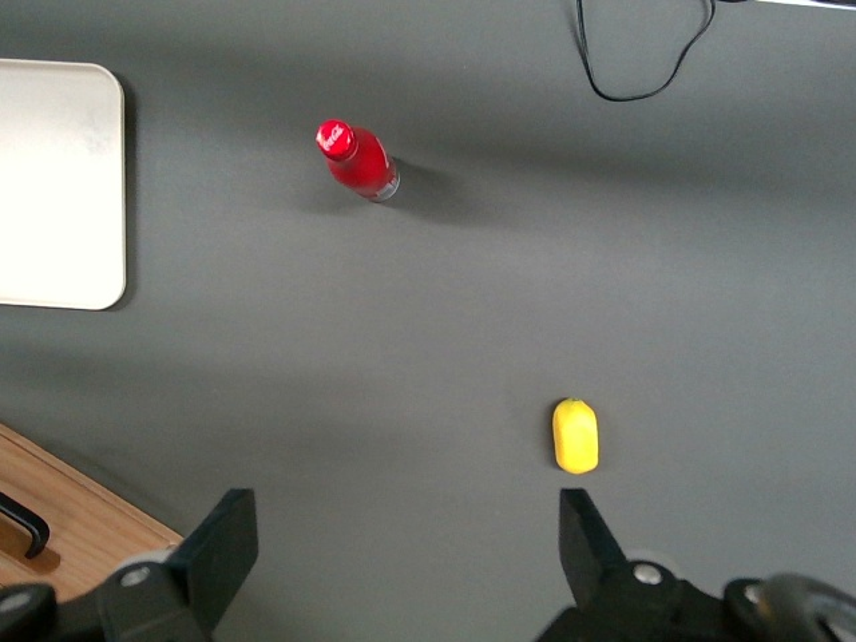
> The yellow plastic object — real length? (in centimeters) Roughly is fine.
9 centimetres
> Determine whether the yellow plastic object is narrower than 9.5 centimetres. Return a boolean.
true
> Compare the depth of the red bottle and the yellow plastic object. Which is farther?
the yellow plastic object
